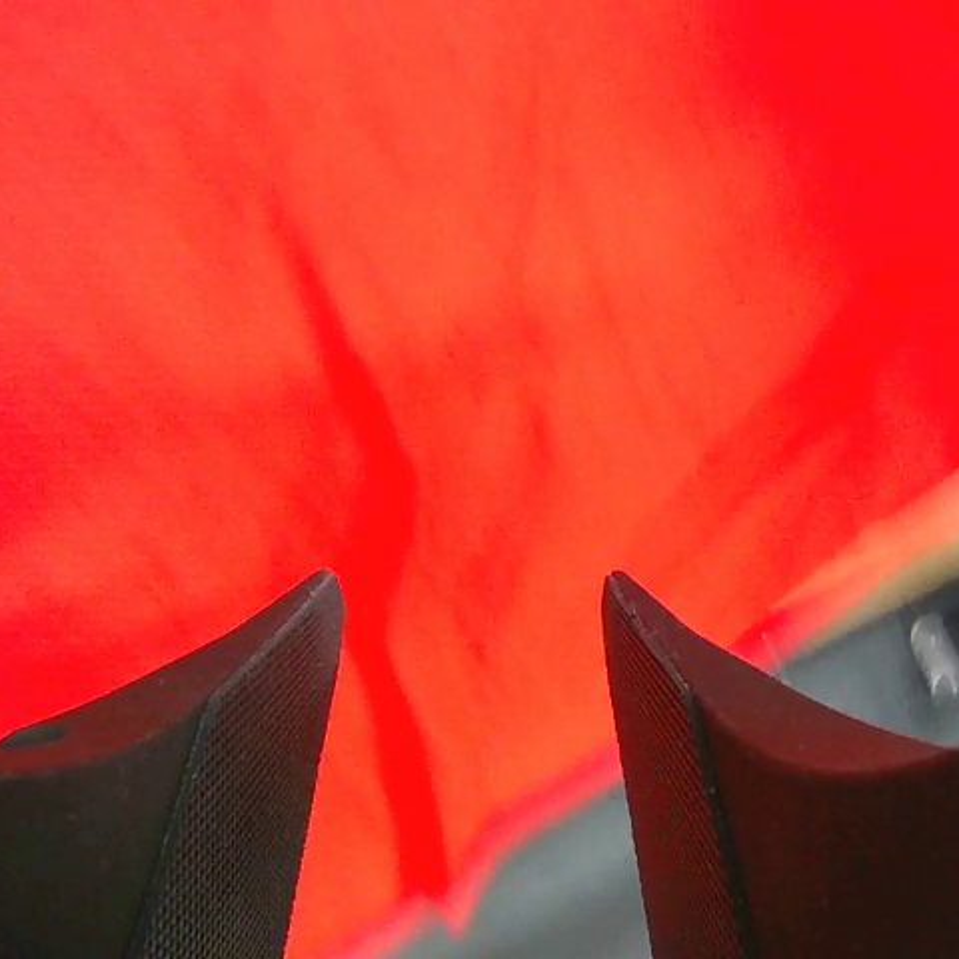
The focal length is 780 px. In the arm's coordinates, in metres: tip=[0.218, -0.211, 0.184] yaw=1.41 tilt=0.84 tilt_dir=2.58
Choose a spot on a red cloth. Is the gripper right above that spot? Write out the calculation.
Red cloth: pixel (480, 304)
Where the gripper would land: (314, 492)
Error right in the image: about 0.068 m
Error up in the image: about 0.073 m
Image right, in the arm's axes = (cos(yaw), sin(yaw)) = (cos(1.41), sin(1.41)) = (0.160, 0.987)
Image up, in the arm's axes = (-sin(yaw), cos(yaw)) = (-0.987, 0.160)
Move = error right * image right + error up * image up = 0.068 * (0.160, 0.987) + 0.073 * (-0.987, 0.160) = (-0.061, 0.079) m
New position = tip + move = (0.218, -0.211) + (-0.061, 0.079) = (0.157, -0.132) m
Distance to move = sqrt((-0.061)^2 + 0.079^2) = 0.100 m
Lined up (within 0.02 m)? 0.100 >= 0.02, so no
